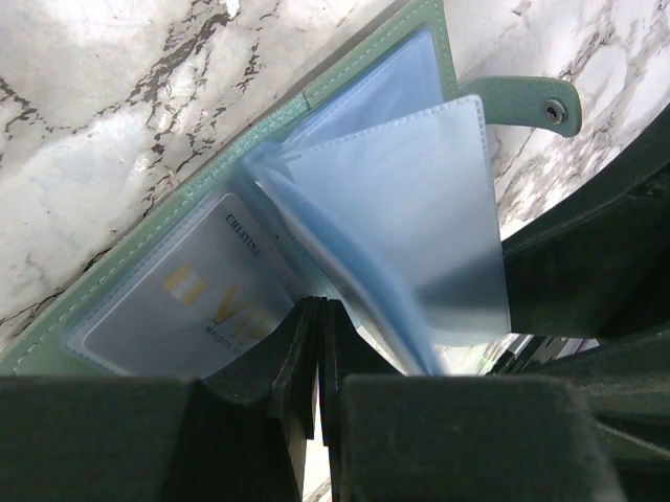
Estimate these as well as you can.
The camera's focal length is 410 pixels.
What's the distance to point column 355, row 273 from the camera position?
122 mm
In terms of distance to the camera, which is greater: point column 276, row 261 or point column 166, row 18?
point column 276, row 261
Tell me the distance from the viewpoint to point column 74, row 47.
83 mm
Say the depth of point column 162, row 212.
107 mm
How far would I have to move to get from point column 270, row 268 to point column 276, row 261 in a straight line?
3 mm
